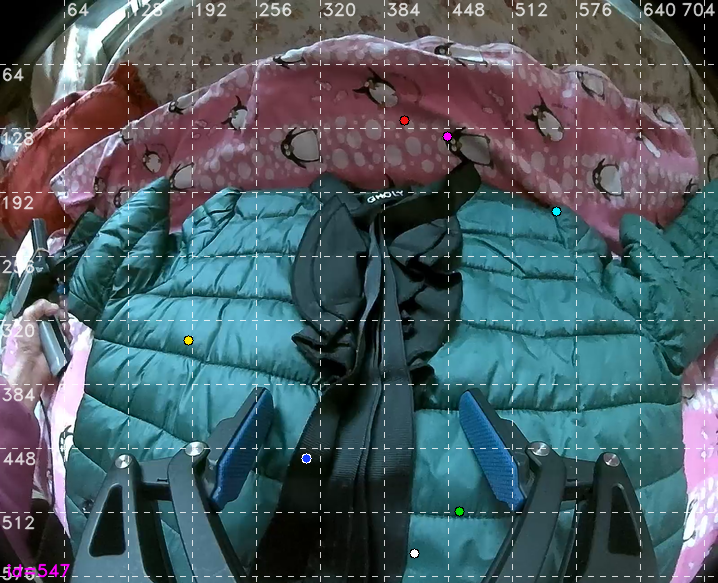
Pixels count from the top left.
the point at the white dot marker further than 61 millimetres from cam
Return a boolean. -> true
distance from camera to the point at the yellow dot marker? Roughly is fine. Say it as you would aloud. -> one hundred forty-nine millimetres
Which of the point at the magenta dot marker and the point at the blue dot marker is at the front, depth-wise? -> the point at the blue dot marker
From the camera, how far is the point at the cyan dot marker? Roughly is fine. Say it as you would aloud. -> two hundred twelve millimetres
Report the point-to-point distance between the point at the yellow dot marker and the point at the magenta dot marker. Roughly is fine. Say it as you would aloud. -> three hundred one millimetres
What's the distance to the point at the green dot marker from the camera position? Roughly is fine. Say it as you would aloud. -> eighty-five millimetres
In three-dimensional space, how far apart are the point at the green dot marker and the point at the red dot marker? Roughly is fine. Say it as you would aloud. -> three hundred twenty-five millimetres
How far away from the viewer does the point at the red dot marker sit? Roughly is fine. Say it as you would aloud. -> two hundred thirty-eight millimetres
